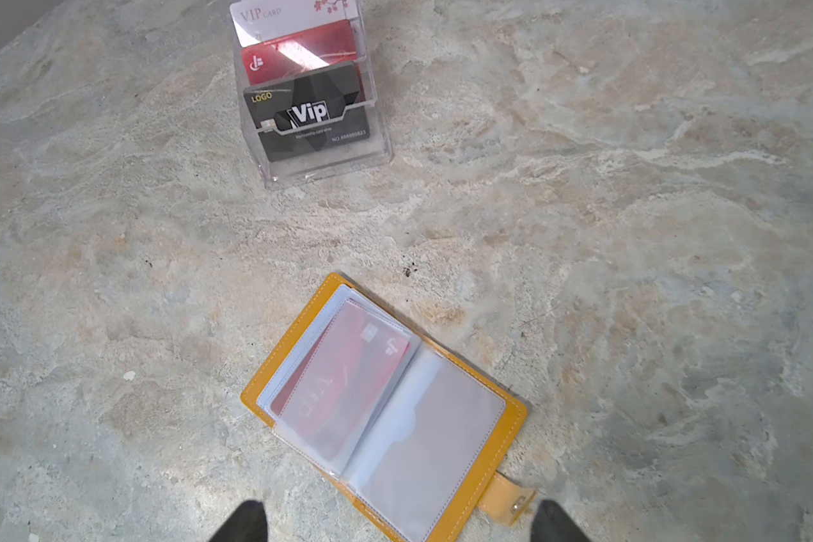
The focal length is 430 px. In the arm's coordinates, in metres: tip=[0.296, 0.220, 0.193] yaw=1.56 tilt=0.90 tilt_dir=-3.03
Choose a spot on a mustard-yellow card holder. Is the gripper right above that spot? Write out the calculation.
Mustard-yellow card holder: at (515, 411)
Going straight down, the gripper lands at: (430, 504)
Offset right in the picture ≈ 0.054 m
Offset up in the picture ≈ 0.047 m
Picture right, in the arm's axes = (cos(yaw), sin(yaw)) = (cos(1.56), sin(1.56)) = (0.011, 1.000)
Picture up, in the arm's axes = (-sin(yaw), cos(yaw)) = (-1.000, 0.011)
Move = offset right × picture right + offset up × picture up = 0.054 × (0.011, 1.000) + 0.047 × (-1.000, 0.011) = (-0.046, 0.055) m
Target = tip + move = (0.296, 0.220) + (-0.046, 0.055) = (0.250, 0.275) m
Length of the move = √((-0.046)² + 0.055²) = 0.072 m
Lined up (within 0.02 m)? 0.072 ≥ 0.02, so no
